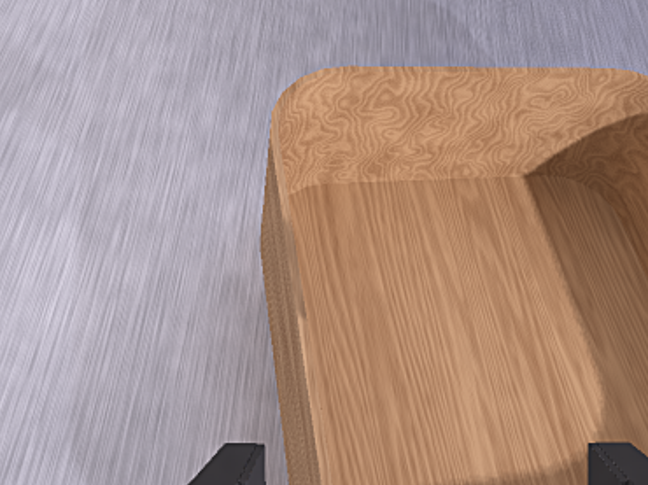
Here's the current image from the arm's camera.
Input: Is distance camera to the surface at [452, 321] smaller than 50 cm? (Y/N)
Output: Y
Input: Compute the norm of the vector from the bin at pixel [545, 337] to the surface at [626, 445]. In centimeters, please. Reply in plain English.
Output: The actual distance between the bin at pixel [545, 337] and the surface at [626, 445] is close to 19.3 cm.
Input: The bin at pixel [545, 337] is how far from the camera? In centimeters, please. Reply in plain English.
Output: In camera coordinates, the bin at pixel [545, 337] has a depth of 34.7 cm.
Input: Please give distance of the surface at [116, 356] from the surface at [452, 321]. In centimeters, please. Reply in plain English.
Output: In the real scene, the surface at [116, 356] and the surface at [452, 321] are separated by 16.5 cm, point to point.
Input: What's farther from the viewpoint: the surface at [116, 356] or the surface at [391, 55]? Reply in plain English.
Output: Of the pair the surface at [116, 356] and the surface at [391, 55], the one farther out is the surface at [391, 55].
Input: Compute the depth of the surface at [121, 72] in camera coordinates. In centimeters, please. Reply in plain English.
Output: The image puts the surface at [121, 72] at a depth of 41.3 cm.
